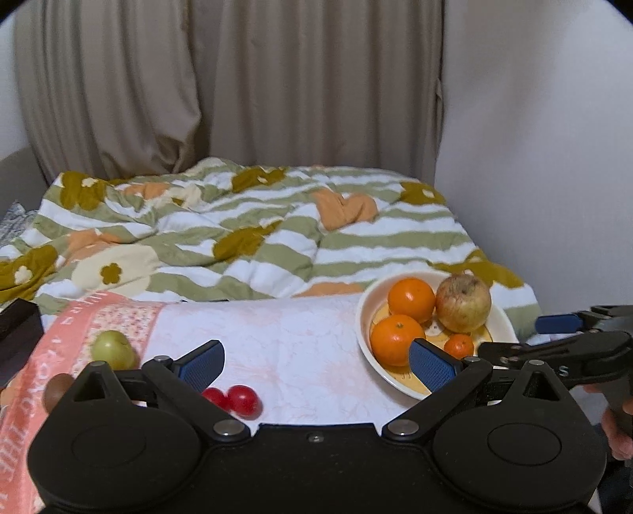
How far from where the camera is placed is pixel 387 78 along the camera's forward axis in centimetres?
111.5

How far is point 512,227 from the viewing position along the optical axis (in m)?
0.803

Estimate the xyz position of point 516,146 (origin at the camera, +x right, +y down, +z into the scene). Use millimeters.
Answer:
(630, -407, 707)

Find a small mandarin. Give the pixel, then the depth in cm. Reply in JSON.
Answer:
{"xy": [459, 345], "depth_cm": 28.5}

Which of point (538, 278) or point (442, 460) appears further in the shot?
point (538, 278)

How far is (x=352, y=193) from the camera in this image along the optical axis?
104.1 centimetres

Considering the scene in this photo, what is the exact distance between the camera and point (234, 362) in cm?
30.6

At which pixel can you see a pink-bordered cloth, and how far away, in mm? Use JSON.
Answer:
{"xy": [285, 340], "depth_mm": 331}

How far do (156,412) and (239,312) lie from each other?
0.306 meters

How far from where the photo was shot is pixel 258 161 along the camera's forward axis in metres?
1.362

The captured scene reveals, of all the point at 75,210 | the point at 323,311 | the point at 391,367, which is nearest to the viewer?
the point at 391,367

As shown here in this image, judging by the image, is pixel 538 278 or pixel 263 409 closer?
pixel 263 409

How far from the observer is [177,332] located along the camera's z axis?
0.332 m

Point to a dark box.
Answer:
[18, 336]

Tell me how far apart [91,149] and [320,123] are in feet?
3.751

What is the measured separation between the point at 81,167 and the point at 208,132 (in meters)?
0.729

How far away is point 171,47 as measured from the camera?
2.701 feet

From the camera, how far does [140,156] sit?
1.115 m

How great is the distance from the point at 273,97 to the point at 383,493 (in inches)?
54.88

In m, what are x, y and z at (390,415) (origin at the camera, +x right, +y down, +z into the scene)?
(0.072, 0.137, 0.261)

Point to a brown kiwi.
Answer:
(55,390)

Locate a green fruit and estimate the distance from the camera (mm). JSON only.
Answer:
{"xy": [112, 350], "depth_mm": 256}
